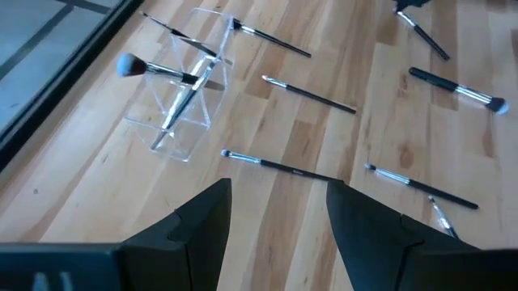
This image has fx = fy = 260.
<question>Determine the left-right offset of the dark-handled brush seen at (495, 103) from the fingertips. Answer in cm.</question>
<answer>right by 32.4 cm</answer>
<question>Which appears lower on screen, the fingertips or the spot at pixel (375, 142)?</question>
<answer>the fingertips</answer>
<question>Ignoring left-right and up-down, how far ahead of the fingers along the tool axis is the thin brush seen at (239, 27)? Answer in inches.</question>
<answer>15.0 in</answer>
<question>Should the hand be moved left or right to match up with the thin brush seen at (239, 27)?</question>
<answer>left</answer>
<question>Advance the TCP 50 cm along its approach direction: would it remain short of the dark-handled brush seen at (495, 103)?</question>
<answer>no</answer>
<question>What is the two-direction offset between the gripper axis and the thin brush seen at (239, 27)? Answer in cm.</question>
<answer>left by 4.6 cm, up by 9.6 cm</answer>
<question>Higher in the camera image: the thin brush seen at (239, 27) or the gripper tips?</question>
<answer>the thin brush seen at (239, 27)</answer>
